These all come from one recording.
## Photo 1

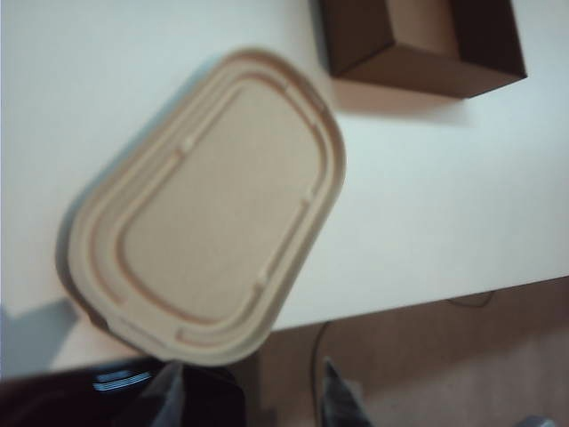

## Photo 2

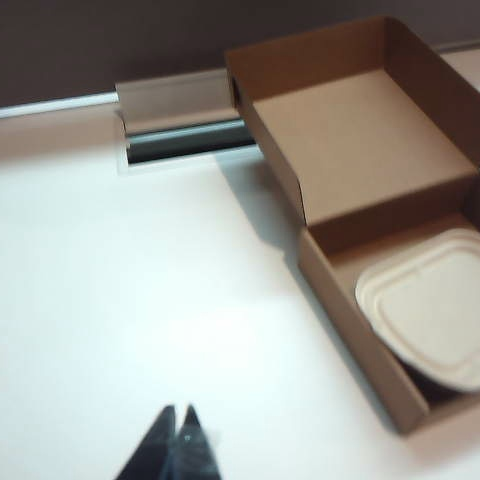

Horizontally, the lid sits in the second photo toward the right.
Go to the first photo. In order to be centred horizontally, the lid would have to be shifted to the right.
